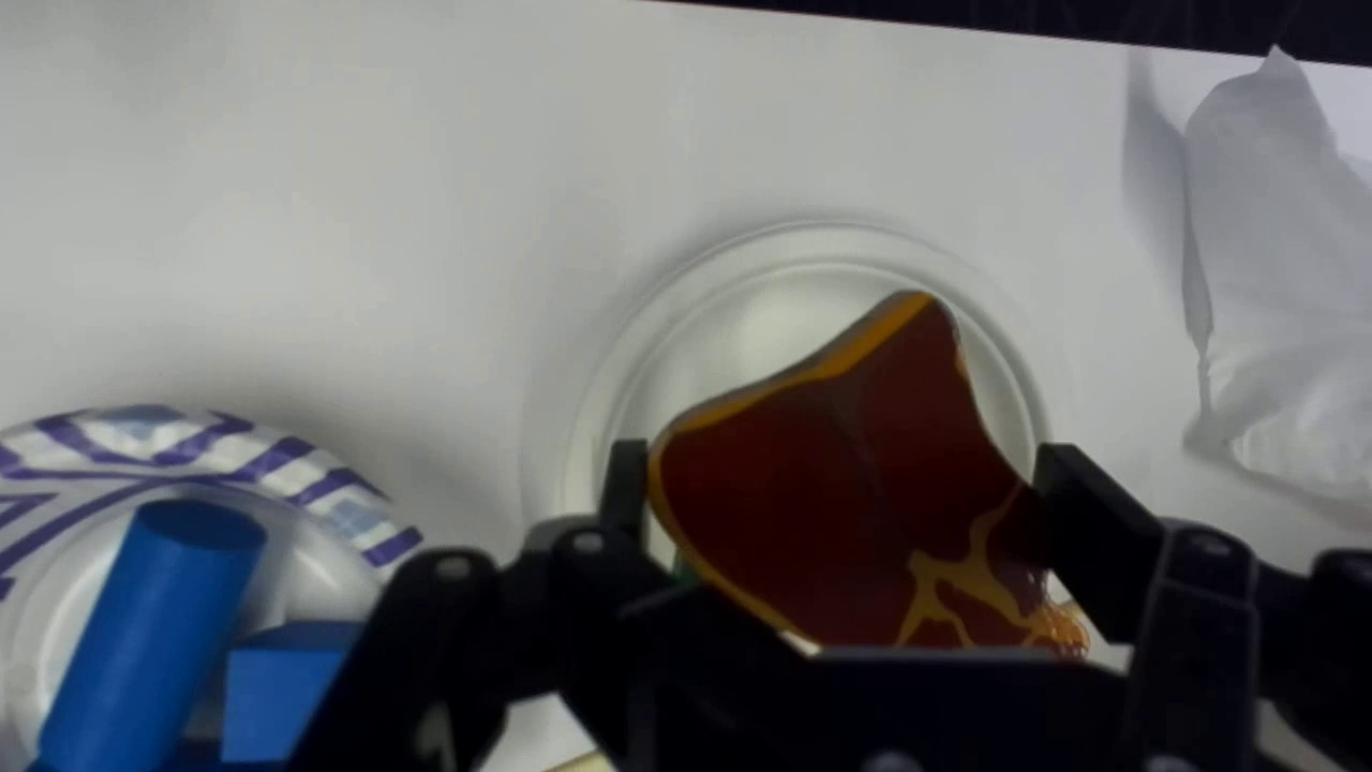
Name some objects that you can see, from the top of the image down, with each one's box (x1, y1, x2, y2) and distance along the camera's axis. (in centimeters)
1. white plastic bag: [1183, 50, 1372, 529], 25.0 cm
2. patterned paper plate: [0, 405, 421, 770], 18.4 cm
3. blue cylinder: [40, 501, 267, 772], 18.8 cm
4. blue cube block: [221, 622, 361, 762], 20.0 cm

